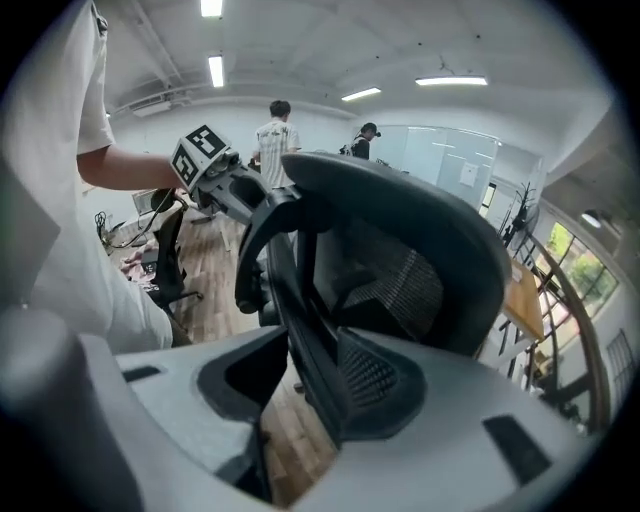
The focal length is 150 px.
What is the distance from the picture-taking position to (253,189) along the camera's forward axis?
26.7cm

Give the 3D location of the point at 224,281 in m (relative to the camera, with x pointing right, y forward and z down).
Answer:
(-0.925, 1.419, 0.268)

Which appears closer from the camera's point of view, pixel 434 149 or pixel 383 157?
pixel 434 149

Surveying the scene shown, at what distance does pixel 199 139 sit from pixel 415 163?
14.308 ft

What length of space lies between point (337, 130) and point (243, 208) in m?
5.749

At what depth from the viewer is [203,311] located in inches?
43.72

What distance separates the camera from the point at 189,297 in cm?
119.8

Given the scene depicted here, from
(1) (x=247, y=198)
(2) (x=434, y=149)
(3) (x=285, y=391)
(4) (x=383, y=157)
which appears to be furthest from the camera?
(4) (x=383, y=157)

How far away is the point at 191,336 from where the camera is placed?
91.1 centimetres

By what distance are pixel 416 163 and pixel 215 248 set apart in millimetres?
4523

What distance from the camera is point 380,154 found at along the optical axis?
143.83 inches

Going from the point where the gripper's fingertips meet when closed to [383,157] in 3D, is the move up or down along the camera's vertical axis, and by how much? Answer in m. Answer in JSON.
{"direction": "up", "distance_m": 2.847}

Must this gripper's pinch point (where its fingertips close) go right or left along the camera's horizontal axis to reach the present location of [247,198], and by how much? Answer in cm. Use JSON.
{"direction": "left", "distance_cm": 12.5}

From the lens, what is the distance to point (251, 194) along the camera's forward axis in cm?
27.3

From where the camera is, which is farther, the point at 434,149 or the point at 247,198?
the point at 434,149

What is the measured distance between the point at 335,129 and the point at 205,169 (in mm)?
5716

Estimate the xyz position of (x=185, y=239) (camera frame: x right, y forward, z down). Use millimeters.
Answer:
(-2087, 2010, -264)

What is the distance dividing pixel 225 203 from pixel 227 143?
10.8 centimetres

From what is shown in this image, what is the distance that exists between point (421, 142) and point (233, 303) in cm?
467.7

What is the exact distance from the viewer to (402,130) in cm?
284.7

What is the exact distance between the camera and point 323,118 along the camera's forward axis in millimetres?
3772

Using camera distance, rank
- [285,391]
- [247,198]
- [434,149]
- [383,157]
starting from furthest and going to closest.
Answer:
1. [383,157]
2. [434,149]
3. [285,391]
4. [247,198]

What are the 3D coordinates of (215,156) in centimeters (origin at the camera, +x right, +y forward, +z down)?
(-15.0, 18.2, -15.2)

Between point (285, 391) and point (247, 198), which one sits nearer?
point (247, 198)

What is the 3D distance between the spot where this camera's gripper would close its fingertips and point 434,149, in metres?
4.293

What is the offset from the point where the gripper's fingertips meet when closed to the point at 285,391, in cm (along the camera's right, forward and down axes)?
(-17.0, 63.9, 79.8)

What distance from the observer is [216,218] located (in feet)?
8.842
